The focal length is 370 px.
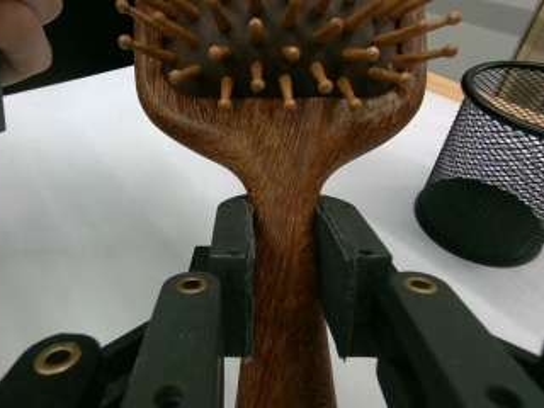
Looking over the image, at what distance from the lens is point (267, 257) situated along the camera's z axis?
0.281 ft

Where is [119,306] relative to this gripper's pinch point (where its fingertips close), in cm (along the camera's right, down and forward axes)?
(-8.9, 5.2, 9.3)

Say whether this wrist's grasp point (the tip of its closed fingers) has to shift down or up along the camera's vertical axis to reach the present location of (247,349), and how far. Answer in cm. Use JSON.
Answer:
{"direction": "down", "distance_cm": 2.2}

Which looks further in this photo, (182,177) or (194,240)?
(182,177)

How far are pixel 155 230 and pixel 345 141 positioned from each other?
0.20 meters

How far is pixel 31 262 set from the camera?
0.22 m

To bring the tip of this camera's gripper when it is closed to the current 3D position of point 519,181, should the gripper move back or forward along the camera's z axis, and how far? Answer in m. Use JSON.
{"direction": "forward", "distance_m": 0.089}

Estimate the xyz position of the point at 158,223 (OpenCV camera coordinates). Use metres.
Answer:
(-0.080, 0.014, 0.256)

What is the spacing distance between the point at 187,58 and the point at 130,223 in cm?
19.5

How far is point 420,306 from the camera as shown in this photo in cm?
6.2

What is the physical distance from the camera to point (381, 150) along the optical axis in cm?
33.8

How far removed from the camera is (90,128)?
34.2 centimetres

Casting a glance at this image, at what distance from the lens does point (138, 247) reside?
239 mm

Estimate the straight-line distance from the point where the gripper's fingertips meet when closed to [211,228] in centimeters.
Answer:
14.9

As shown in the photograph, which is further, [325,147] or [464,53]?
[464,53]

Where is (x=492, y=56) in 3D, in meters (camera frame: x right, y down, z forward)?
(0.748, -0.501, 1.294)

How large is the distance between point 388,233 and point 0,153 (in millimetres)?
324

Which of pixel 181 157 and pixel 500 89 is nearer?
pixel 500 89

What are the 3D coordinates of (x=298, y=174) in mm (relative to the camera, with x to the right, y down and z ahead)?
(6, -7, 84)

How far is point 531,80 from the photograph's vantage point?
23.5 cm

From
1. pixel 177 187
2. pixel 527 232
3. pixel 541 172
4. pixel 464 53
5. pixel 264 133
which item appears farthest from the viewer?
pixel 464 53

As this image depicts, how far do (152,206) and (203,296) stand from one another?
220mm

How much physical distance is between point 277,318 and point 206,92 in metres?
0.05

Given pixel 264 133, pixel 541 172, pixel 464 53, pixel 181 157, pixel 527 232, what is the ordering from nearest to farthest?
1. pixel 264 133
2. pixel 541 172
3. pixel 527 232
4. pixel 181 157
5. pixel 464 53

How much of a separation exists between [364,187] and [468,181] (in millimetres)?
86

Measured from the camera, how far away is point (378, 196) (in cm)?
29.0

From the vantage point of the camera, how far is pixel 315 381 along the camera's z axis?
8.2cm
